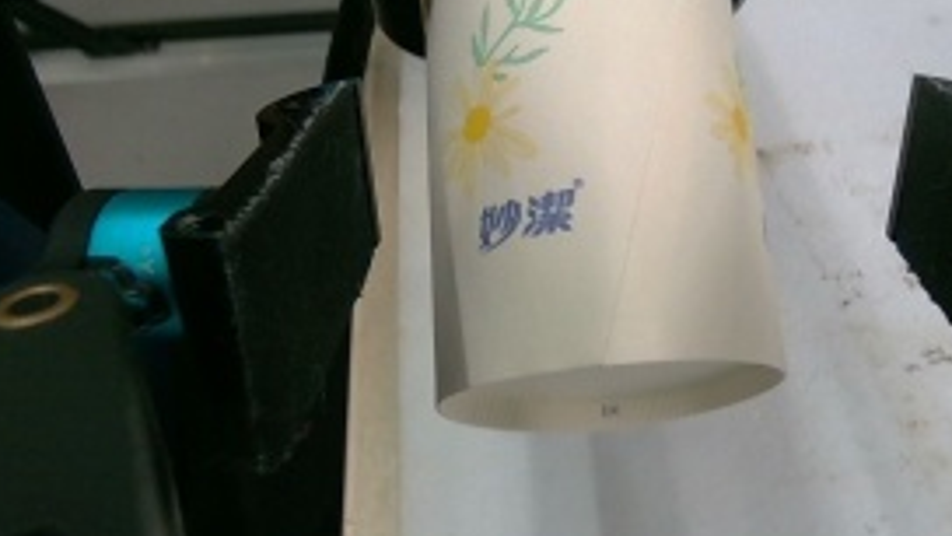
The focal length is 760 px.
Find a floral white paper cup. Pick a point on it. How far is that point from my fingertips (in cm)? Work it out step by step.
Where the fingertips would meet: pixel (633, 211), depth: about 11.2 cm
Floral white paper cup: pixel (607, 317), depth: about 8.8 cm
Forward = object depth - fingertip depth = 8.8 - 11.2 = -2.4 cm
Right of the fingertips: about -0.5 cm
Down from the fingertips: about 1.1 cm
Straight-line distance = sqrt(forward^2 + right^2 + down^2) = sqrt((-2.4)^2 + (-0.5)^2 + 1.1^2) = 2.7 cm
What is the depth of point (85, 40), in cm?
137.7
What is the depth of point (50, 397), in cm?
5.5
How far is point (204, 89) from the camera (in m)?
1.344
